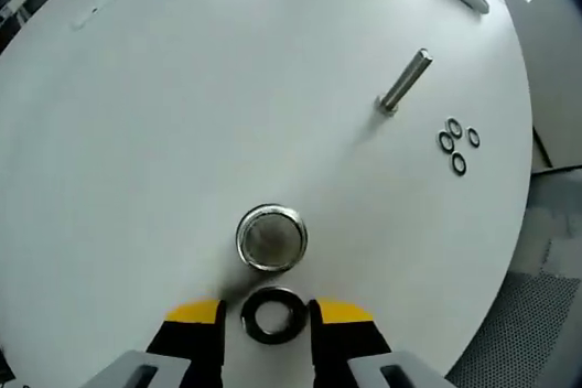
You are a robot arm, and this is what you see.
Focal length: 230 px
Question: For a 2 cm opening, is the stud narrow enough? Return JSON.
Answer: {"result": false}

Question: How far from the camera would you say the round white bench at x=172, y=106 is in cm? Return JSON.
Answer: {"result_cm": 14.9}

Question: What depth does the camera see the dark washer at in cm? Return JSON.
Answer: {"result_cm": 12.5}

